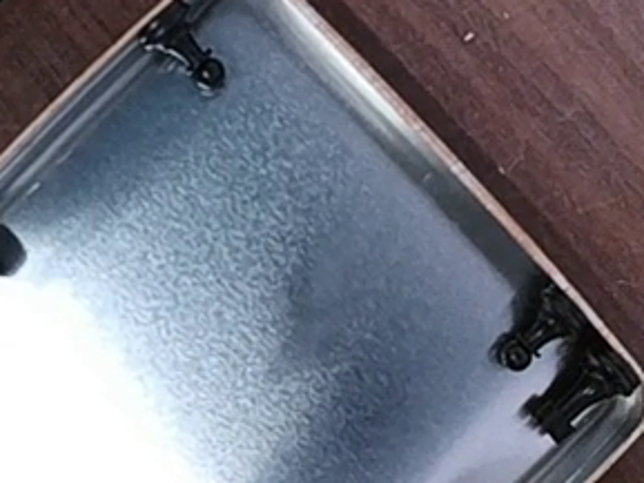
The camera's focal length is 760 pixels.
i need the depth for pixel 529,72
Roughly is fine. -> approx. 0.20 meters
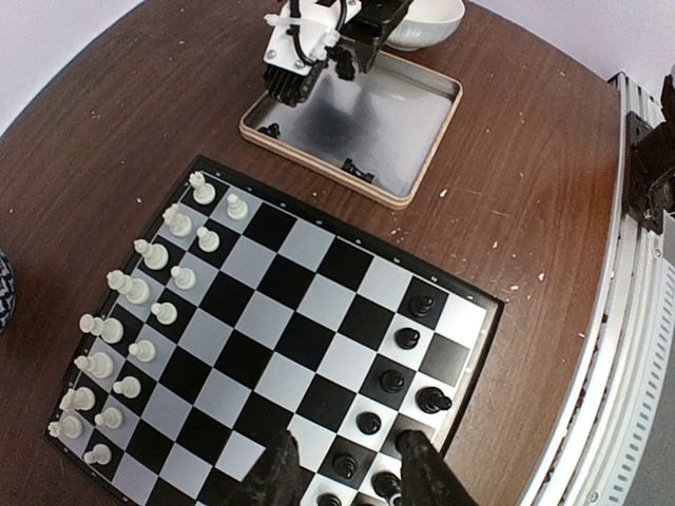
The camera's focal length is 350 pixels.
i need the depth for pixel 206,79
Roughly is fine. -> approx. 0.33 meters
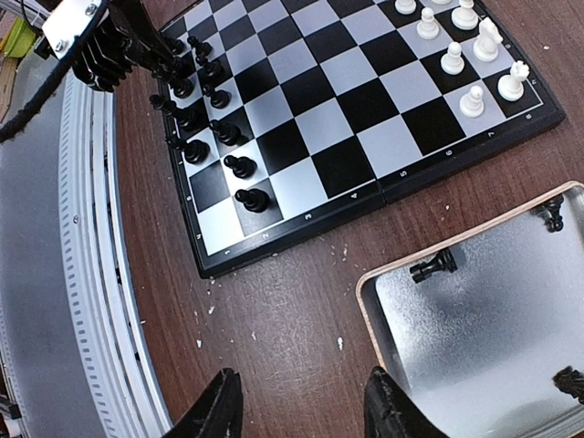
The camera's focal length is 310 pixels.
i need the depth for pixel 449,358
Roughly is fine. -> approx. 0.17 meters
